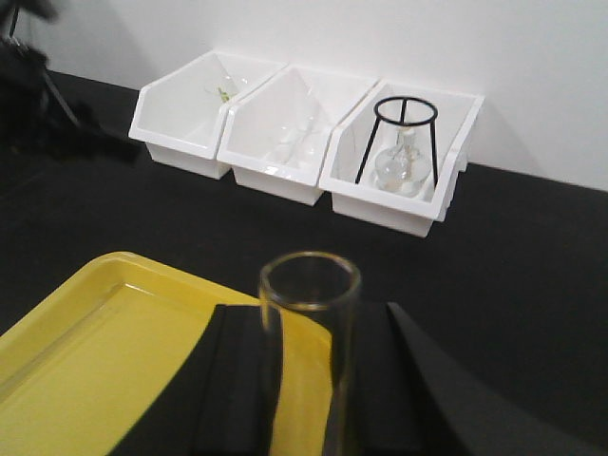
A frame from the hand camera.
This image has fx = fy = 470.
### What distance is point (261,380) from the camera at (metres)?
0.089 m

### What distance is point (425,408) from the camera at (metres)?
0.078 m

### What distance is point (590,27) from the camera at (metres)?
0.574 m

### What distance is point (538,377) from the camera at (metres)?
0.447 m

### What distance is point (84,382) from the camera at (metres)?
0.448 m

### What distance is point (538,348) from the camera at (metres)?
0.472 m

